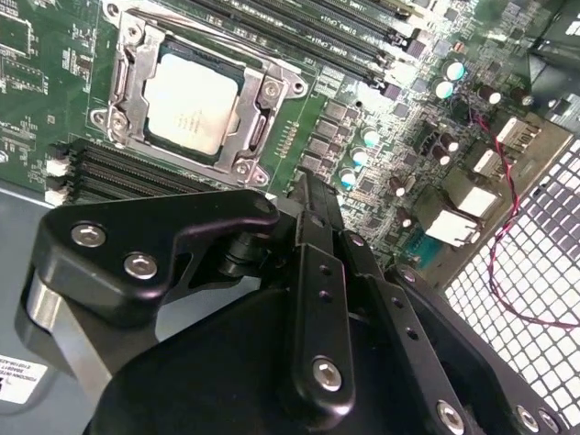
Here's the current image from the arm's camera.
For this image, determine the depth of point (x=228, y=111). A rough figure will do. 187 mm
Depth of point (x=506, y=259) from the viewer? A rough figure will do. 172 mm
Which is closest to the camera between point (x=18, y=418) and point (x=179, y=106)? Point (x=18, y=418)
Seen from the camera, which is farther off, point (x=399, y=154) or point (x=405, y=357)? Point (x=399, y=154)
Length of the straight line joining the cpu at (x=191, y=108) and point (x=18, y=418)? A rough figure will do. 150 mm
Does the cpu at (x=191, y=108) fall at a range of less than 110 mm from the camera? No
